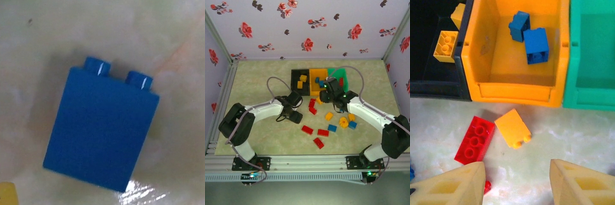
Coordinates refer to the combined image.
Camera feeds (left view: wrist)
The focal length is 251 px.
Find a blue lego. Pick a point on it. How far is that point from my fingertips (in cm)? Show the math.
Where the fingertips would meet: pixel (116, 179), depth ≈ 9.5 cm
Blue lego: pixel (101, 127), depth ≈ 8.7 cm
Ahead = object depth − fingertip depth = 8.7 − 9.5 = -0.8 cm
Right of the fingertips ≈ -0.5 cm
Down from the fingertips ≈ -2.1 cm
Total distance = √(ahead² + right² + down²) = √((-0.8)² + (-0.5)² + (-2.1)²) = 2.3 cm
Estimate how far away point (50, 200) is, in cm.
11.0
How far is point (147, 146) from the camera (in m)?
0.103
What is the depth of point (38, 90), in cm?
10.0
